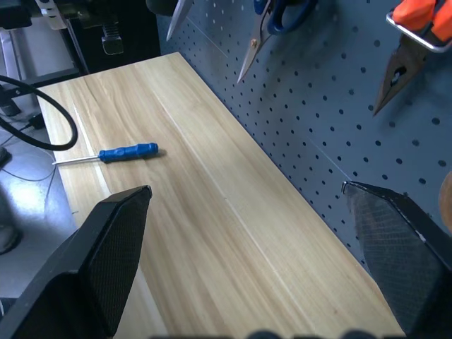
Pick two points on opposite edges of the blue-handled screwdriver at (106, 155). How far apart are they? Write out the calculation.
Real size ≈ 15.3 cm
Endpoints: (56, 164), (158, 147)
Size in the image = √((158 - 56)² + (164 - 147)²) = 103 px
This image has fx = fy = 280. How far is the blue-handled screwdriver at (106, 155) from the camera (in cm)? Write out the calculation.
Depth = focal length × real size / size in the image = 280 × 15.3 / 103 = 41.6 cm
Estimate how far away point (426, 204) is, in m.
0.238
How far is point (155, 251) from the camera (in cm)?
34.0
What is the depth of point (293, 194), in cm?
40.2
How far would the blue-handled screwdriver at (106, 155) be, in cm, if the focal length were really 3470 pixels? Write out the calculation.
Depth = focal length × real size / size in the image = 3470 × 15.3 / 103 = 515.4 cm
